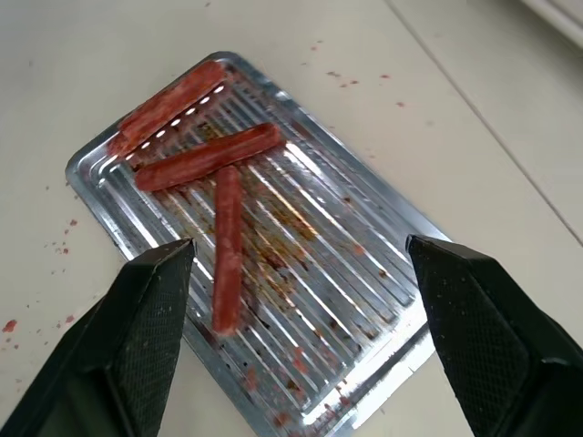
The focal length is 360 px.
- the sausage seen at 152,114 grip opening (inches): 0.7
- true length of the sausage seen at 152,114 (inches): 3.6
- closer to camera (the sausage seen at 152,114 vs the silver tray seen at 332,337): silver tray
